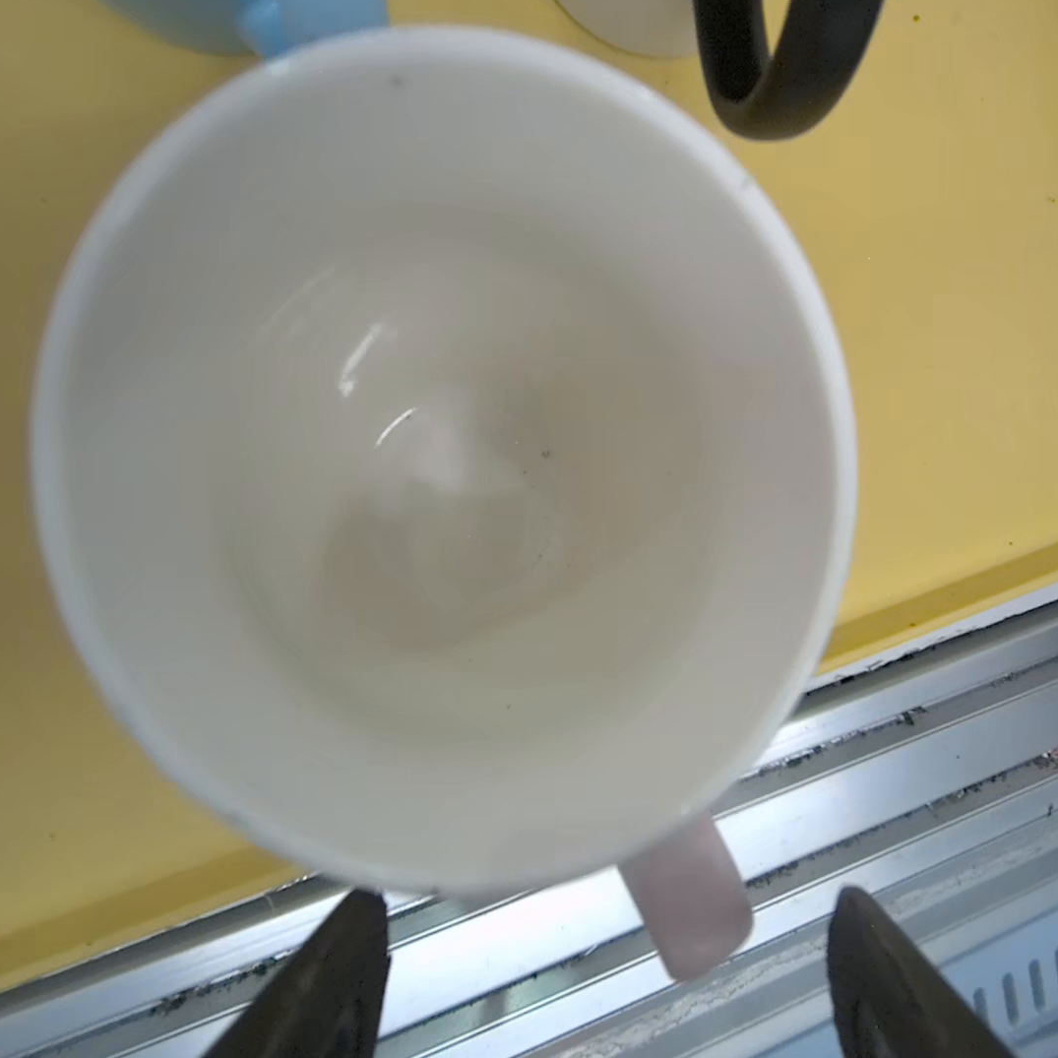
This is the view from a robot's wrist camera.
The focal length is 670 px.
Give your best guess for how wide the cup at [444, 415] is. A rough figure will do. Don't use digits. Eight centimetres.
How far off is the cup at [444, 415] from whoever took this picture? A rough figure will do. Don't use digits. Fifteen centimetres.
